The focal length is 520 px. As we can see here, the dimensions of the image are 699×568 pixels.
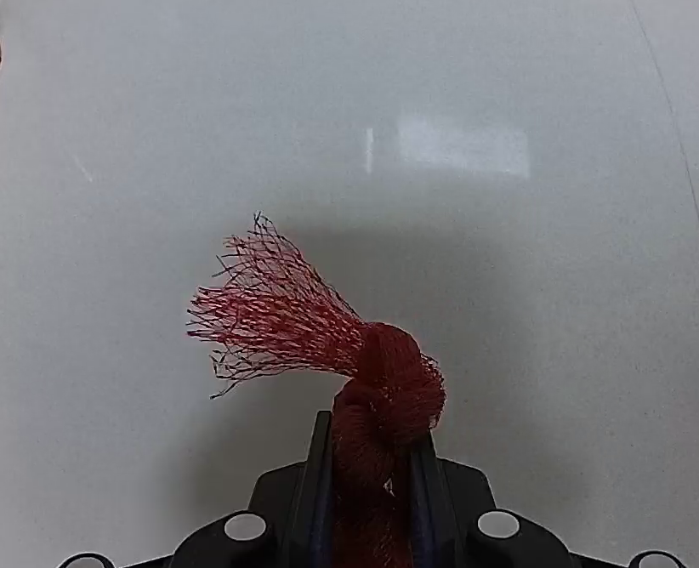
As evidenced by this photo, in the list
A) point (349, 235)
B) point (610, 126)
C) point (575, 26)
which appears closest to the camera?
point (349, 235)

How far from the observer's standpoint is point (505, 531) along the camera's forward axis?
74mm

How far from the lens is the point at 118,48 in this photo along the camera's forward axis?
26.7 centimetres

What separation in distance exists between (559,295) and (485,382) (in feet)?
0.154

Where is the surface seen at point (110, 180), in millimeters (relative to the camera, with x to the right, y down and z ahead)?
(-112, -49, 225)

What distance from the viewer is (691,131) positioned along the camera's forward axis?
0.750 ft

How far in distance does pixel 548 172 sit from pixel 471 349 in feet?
0.301

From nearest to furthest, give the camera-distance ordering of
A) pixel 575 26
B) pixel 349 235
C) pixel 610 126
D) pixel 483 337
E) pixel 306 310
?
pixel 306 310, pixel 483 337, pixel 349 235, pixel 610 126, pixel 575 26

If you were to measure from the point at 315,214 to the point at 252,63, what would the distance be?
0.103 meters

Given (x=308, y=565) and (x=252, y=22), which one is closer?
(x=308, y=565)

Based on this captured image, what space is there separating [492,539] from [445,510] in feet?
0.036

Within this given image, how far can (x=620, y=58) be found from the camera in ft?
0.827

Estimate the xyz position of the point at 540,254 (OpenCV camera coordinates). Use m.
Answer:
(0.076, -0.012, 0.200)

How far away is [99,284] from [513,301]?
0.548 feet

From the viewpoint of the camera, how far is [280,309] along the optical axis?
0.382 feet

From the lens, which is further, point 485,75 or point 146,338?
point 485,75

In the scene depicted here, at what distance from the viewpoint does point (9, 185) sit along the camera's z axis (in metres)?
0.229

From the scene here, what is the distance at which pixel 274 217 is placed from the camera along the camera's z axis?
21.1cm

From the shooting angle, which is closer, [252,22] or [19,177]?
[19,177]

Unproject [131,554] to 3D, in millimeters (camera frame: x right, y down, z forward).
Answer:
(-78, 95, 156)

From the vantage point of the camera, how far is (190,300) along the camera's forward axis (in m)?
0.196

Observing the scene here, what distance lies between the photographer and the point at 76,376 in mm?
185

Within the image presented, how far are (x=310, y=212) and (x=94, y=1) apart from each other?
0.820ft
